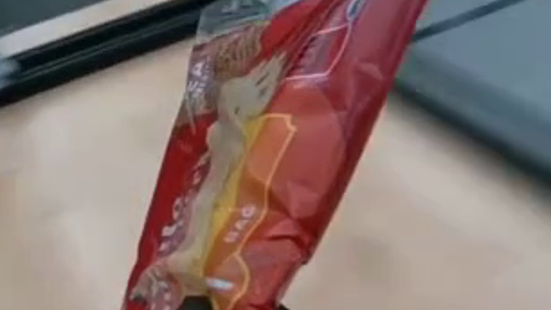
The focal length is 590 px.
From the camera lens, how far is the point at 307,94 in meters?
0.102

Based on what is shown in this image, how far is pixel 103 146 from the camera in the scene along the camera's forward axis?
512mm

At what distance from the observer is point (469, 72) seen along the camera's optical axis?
7.288 ft

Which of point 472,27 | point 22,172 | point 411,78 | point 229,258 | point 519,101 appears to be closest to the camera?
point 229,258

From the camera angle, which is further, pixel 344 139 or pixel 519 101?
pixel 519 101

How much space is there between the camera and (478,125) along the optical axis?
1.569 ft

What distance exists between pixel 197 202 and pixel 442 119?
40.7 centimetres

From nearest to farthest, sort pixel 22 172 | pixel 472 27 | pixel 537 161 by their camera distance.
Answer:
pixel 537 161, pixel 22 172, pixel 472 27

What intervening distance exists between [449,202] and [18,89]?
1.414 ft

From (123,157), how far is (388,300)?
0.254 metres

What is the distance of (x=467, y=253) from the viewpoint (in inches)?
15.49

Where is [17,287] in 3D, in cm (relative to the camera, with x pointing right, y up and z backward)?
(-18.1, -9.2, -38.0)

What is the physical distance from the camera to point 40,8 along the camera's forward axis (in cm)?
286.3

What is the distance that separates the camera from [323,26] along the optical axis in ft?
0.366

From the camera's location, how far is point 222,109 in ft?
0.426

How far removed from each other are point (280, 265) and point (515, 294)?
0.313m

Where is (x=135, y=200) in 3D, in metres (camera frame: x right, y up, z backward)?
(-0.110, -0.036, -0.449)

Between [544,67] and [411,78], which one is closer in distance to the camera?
[411,78]

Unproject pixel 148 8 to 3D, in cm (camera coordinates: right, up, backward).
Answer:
(-15.1, 17.3, -69.2)

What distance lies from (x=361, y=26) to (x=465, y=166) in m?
0.380

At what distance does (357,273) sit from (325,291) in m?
0.026

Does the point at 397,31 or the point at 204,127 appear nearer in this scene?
the point at 397,31

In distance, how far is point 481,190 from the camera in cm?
44.2
